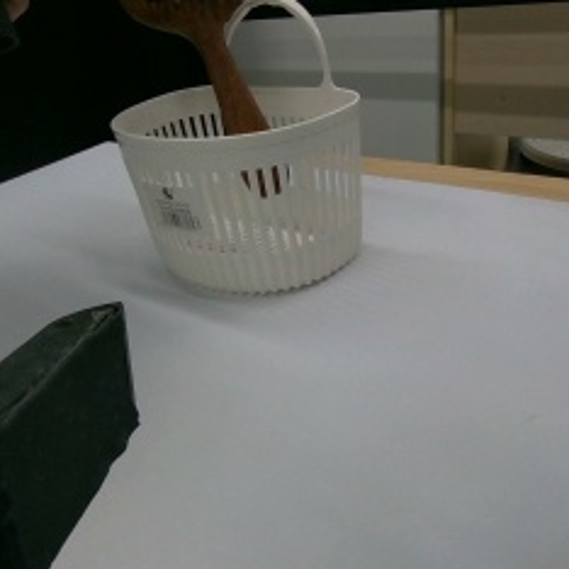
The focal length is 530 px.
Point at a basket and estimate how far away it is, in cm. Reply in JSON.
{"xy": [246, 193], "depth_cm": 28.7}
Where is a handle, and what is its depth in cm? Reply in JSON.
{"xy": [232, 76], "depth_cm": 32.7}
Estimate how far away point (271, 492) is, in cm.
20.7
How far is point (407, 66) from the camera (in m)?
1.451
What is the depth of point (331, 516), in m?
0.194
